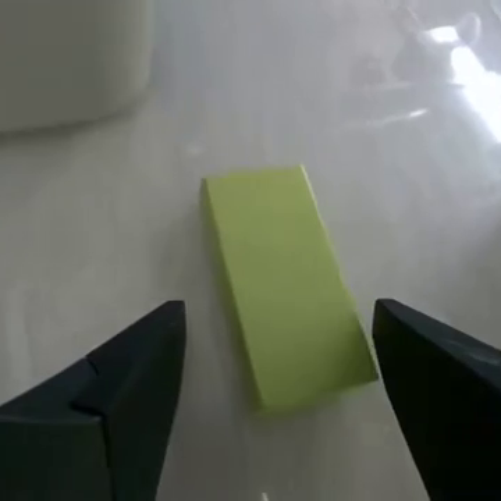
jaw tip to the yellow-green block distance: 0.4 in
